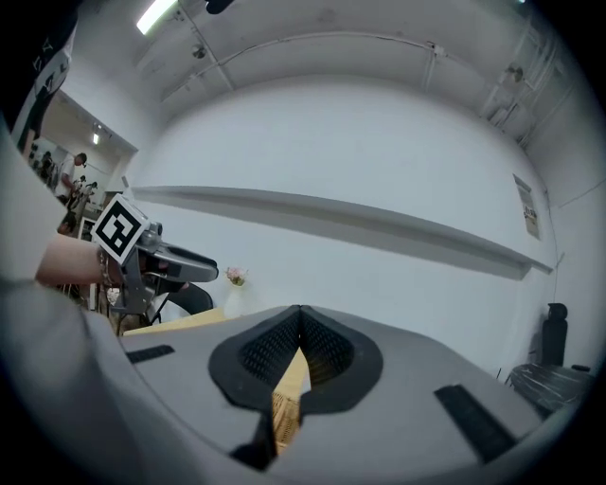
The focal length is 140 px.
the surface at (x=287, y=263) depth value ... 80.5 cm
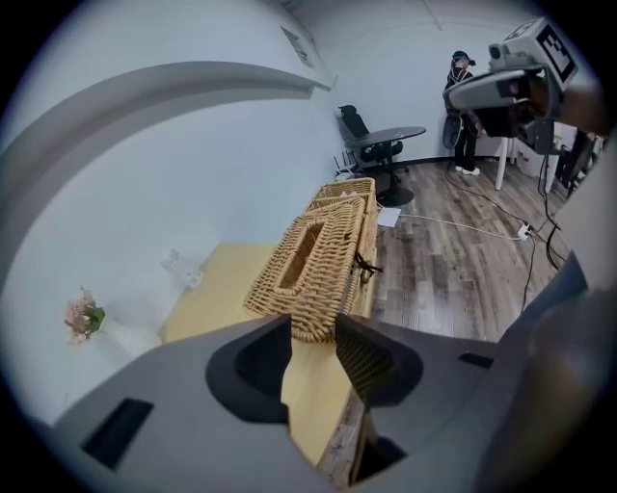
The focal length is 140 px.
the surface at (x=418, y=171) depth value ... 170.3 cm
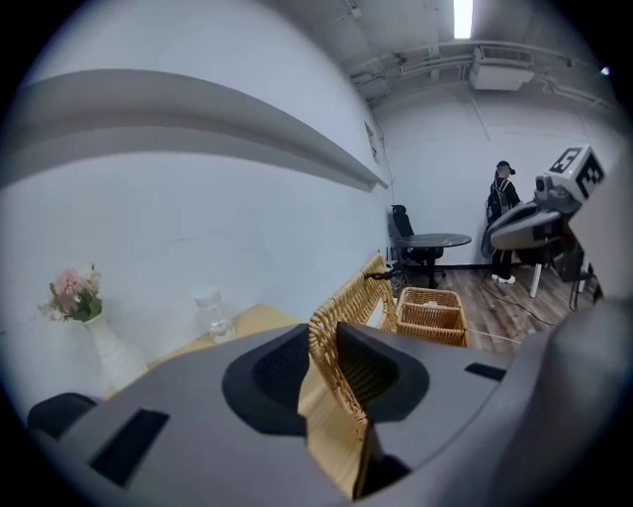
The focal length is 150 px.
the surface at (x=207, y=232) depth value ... 40.0 cm
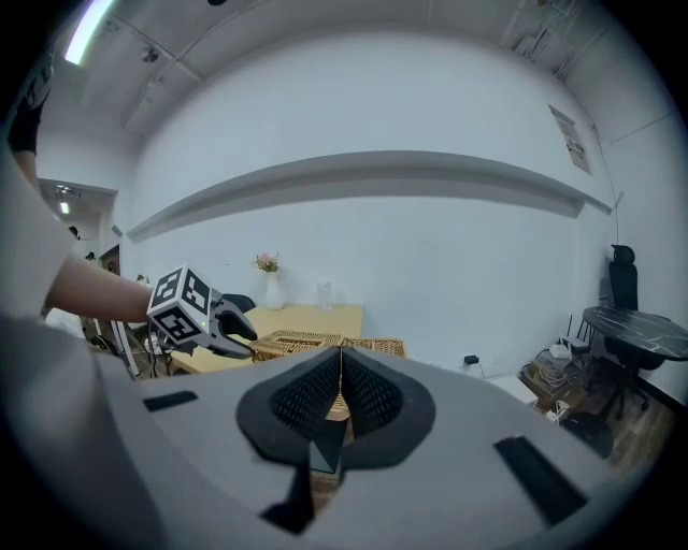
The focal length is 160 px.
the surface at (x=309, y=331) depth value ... 58.5 cm
